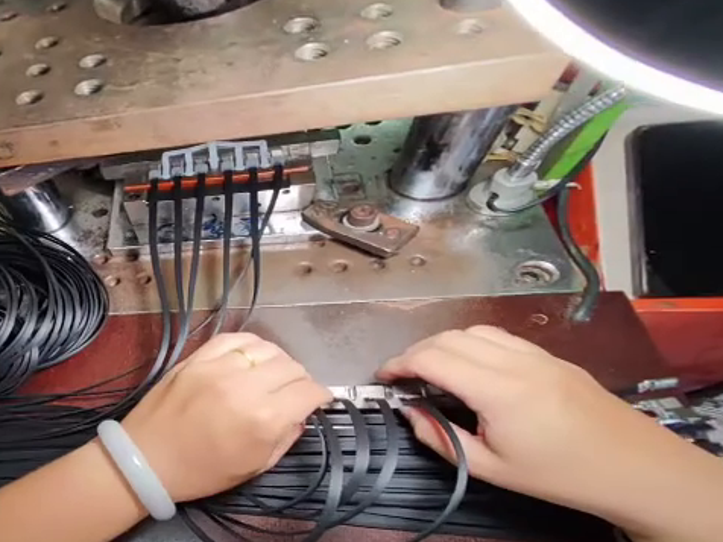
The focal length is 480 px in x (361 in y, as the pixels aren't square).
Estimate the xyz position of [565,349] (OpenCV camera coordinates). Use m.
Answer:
(0.112, 0.067, 0.360)

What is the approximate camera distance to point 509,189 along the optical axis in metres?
0.421

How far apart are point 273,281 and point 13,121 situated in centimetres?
22.8

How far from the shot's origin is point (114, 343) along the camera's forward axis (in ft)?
1.002

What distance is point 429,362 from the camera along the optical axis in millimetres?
265

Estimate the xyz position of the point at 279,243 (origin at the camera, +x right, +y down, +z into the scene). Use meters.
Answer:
(-0.060, -0.029, 0.392)

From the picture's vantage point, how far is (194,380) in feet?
0.680

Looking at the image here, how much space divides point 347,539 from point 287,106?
10.92 inches

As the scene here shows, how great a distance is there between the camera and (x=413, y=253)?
1.314 feet

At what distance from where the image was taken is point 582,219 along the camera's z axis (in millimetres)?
452

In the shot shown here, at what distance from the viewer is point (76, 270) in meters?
0.321

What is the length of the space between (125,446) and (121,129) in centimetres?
18.6

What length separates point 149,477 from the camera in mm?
185

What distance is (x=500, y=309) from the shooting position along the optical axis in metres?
0.376

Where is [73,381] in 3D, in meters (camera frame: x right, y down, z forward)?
(-0.183, 0.095, 0.276)
